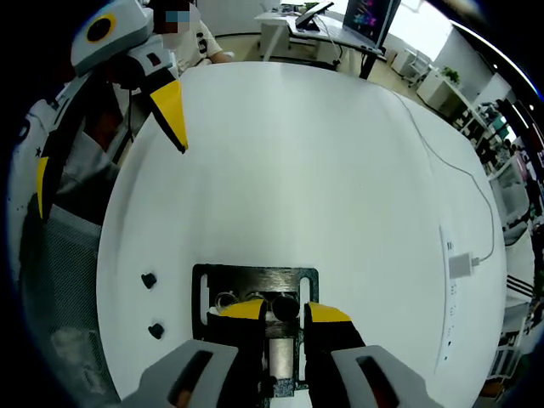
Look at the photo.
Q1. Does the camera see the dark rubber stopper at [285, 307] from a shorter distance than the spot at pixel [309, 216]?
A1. Yes

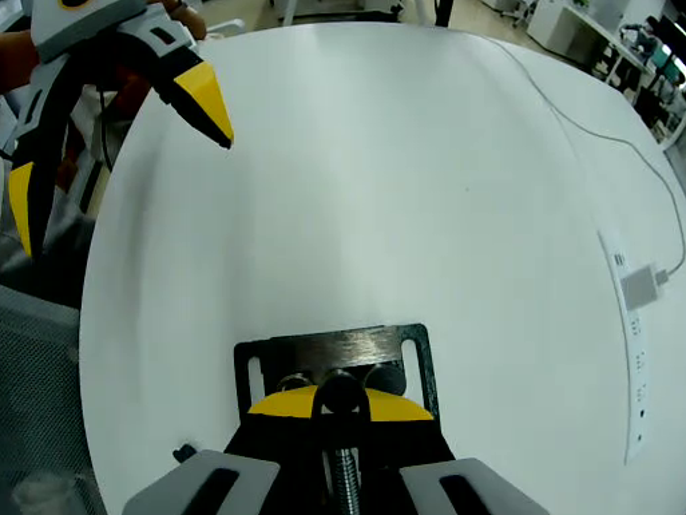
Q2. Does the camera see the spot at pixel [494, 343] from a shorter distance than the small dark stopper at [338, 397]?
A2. No

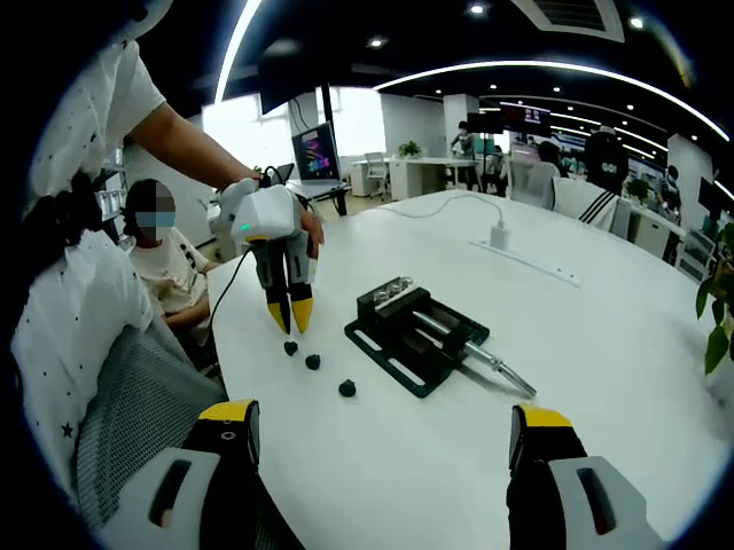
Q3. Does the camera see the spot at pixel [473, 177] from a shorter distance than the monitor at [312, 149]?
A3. No

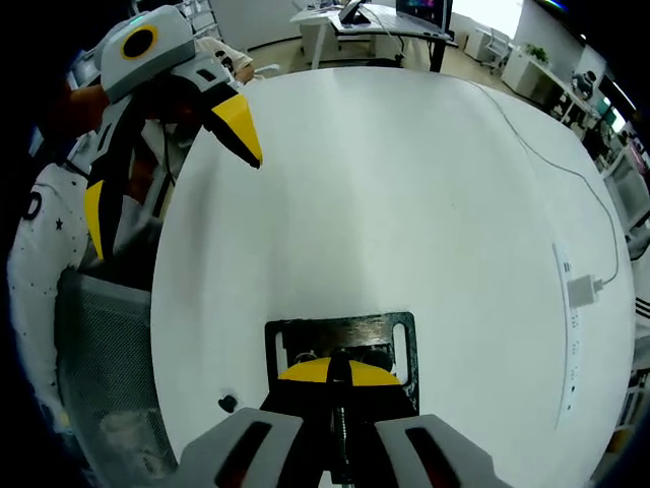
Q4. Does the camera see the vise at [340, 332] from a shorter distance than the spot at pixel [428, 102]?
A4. Yes

